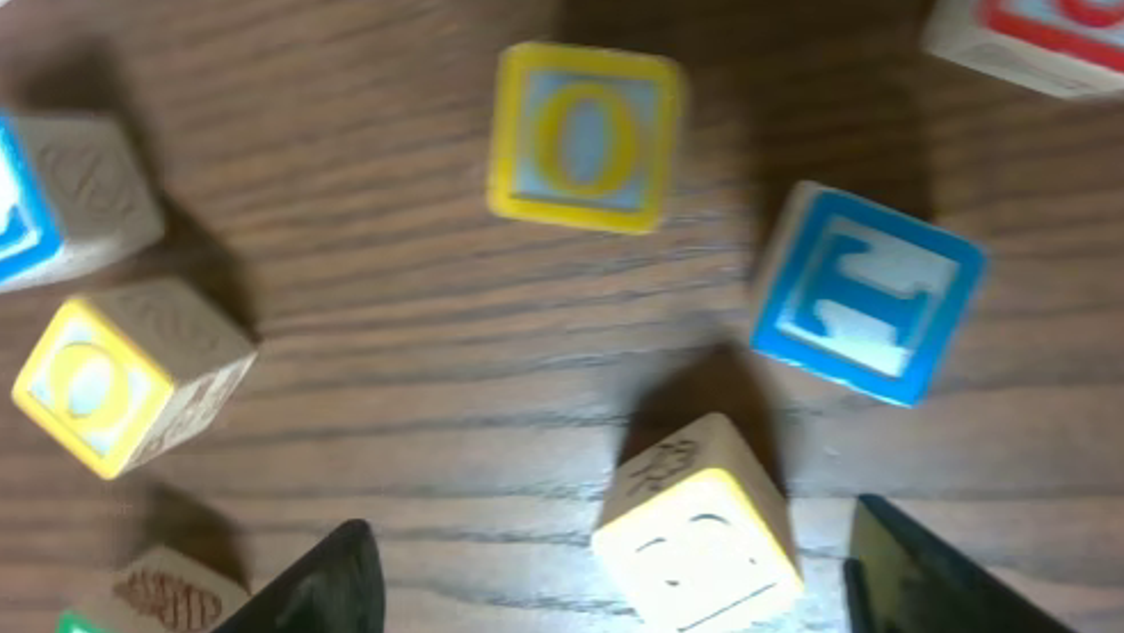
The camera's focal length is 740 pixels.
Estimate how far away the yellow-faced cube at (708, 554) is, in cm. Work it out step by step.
True size ≈ 3.9 cm
Edges: (641, 455), (753, 619)
Size in pixels = √((753 - 641)² + (619 - 455)²) = 199 px
Depth = focal length · true size / size in pixels = 740 · 3.9 / 199 = 14.5 cm
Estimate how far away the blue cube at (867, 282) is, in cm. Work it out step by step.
True size ≈ 3.0 cm
Edges: (829, 380), (895, 212)
Size in pixels = √((895 - 829)² + (380 - 212)²) = 180 px
Depth = focal length · true size / size in pixels = 740 · 3.0 / 180 = 12.3 cm
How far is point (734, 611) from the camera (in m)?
0.14
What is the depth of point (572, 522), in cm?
17.6
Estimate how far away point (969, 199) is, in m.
0.15
